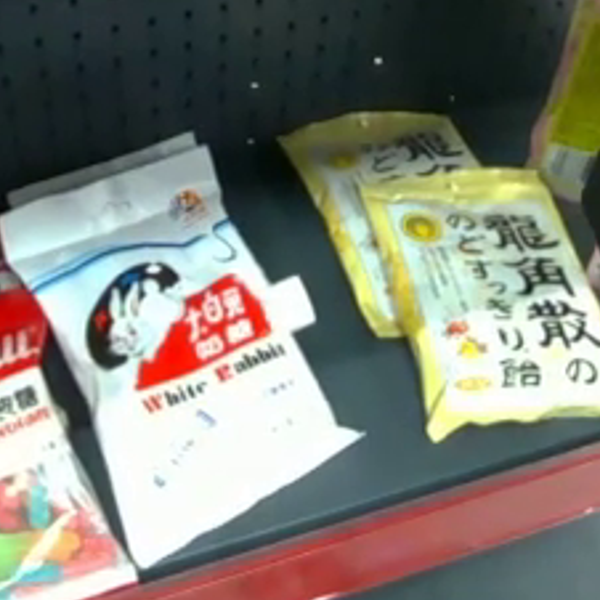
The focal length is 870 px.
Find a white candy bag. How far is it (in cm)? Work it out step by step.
Pixel: (128, 256)
Edges: (81, 188), (250, 505)
Span in pixels = √((250 − 81)² + (505 − 188)²) = 359 px
Real span ≈ 21.1 cm
Distance = focal length × real span / span in pixels = 870 × 21.1 / 359 = 51.1 cm
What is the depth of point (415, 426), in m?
0.501
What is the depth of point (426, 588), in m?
0.819
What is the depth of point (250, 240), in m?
0.593
